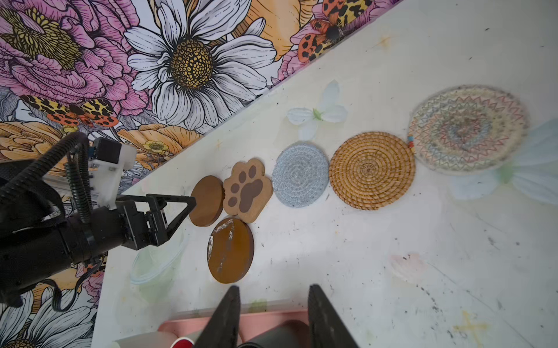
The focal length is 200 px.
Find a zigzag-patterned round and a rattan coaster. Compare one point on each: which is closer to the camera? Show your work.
Zigzag-patterned round: pixel (469, 123), depth ≈ 22.7 cm
Rattan coaster: pixel (373, 161), depth ≈ 27.2 cm
Depths: 22.7 < 27.2
Answer: zigzag-patterned round
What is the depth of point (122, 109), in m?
0.453
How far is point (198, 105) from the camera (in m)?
0.474
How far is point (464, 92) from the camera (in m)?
0.239
